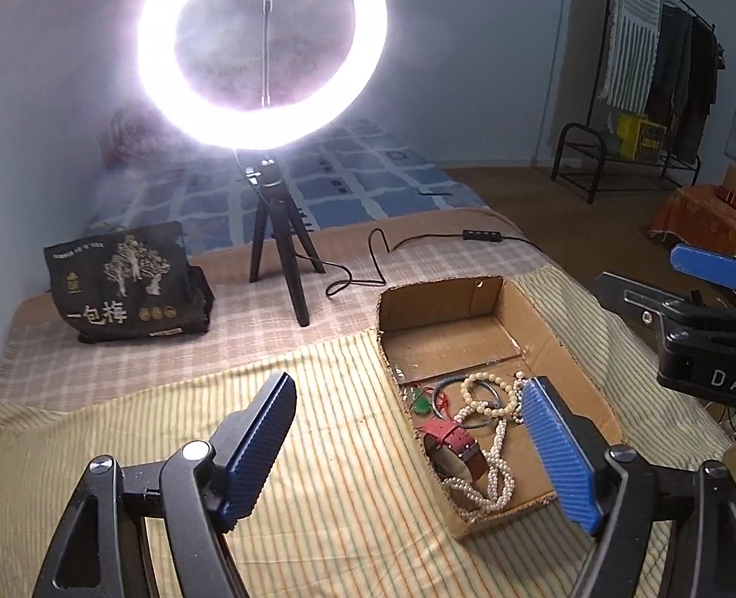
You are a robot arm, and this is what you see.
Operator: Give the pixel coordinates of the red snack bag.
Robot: Not in view
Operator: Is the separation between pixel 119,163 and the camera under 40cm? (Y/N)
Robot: N
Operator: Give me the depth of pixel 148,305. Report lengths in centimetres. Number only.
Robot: 38.8
